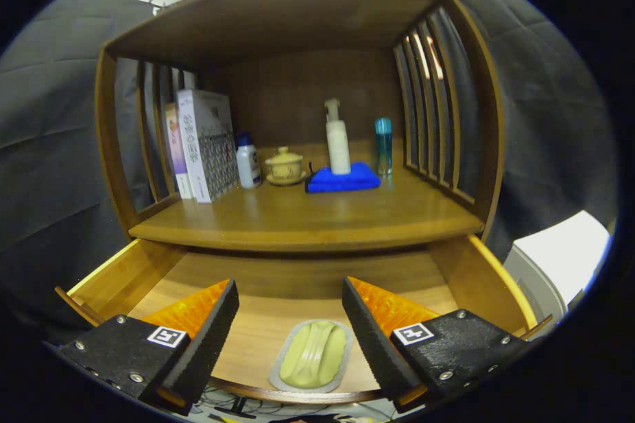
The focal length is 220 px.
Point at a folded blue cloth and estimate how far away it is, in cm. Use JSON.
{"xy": [343, 179], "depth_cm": 40.2}
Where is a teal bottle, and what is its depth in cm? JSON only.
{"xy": [383, 145], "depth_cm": 42.9}
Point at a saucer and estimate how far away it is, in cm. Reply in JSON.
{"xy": [286, 181], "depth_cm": 45.9}
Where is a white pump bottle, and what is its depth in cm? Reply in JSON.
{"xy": [337, 141], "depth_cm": 45.3}
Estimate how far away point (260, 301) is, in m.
0.28
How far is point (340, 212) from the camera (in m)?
0.31
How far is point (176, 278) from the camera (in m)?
0.34
